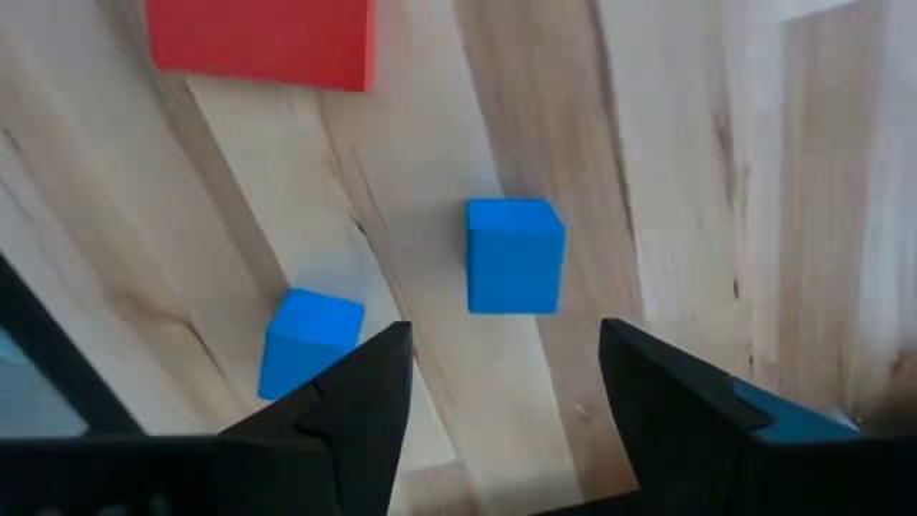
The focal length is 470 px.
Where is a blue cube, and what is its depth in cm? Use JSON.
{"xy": [517, 231], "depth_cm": 14.4}
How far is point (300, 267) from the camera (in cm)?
17.8
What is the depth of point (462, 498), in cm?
23.6
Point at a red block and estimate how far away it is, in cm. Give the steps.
Position in the image: (301, 42)
Edges: (152, 45), (373, 45)
Size in pixels = 373 - 152 = 221 px
True size: about 6.3 cm
Distance from the camera = focal length * true size / size in pixels = 470 * 6.3 / 221 = 13.4 cm
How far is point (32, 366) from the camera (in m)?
0.193
